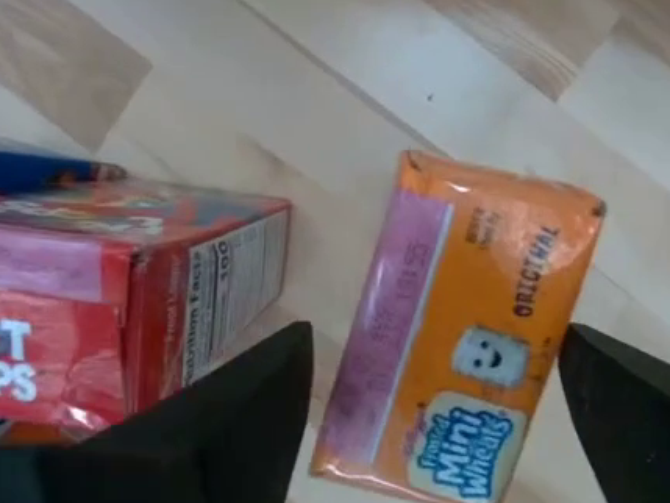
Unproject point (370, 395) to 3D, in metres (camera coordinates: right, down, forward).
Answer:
(0.007, 0.028, 0.098)

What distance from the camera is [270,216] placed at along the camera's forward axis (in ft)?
0.607

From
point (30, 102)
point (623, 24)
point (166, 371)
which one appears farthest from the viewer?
point (30, 102)

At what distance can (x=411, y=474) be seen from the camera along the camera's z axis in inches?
3.86

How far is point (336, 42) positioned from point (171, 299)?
0.139m

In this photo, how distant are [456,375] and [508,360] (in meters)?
0.010

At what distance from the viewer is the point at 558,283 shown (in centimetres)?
9.0

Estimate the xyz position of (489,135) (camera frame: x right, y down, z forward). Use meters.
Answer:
(0.064, -0.048, 0.203)

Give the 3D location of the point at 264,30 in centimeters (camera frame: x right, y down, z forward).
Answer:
(-2.8, -9.1, 21.3)

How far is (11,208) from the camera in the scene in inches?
5.14

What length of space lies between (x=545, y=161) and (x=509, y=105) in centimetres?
2.8

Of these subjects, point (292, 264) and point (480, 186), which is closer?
point (480, 186)

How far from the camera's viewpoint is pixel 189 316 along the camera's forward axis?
0.410ft

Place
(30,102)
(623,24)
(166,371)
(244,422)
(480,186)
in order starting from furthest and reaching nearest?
(30,102), (623,24), (166,371), (480,186), (244,422)

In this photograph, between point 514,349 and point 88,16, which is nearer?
point 514,349

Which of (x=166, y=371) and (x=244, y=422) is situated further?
(x=166, y=371)

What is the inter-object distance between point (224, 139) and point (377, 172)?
2.62 inches

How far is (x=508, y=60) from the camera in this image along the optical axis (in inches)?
7.84

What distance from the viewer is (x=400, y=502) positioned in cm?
22.4

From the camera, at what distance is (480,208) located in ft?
0.299

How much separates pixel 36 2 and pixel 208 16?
7.2 cm

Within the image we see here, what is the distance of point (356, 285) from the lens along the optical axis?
0.219 m

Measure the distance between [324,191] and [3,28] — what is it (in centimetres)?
15.0
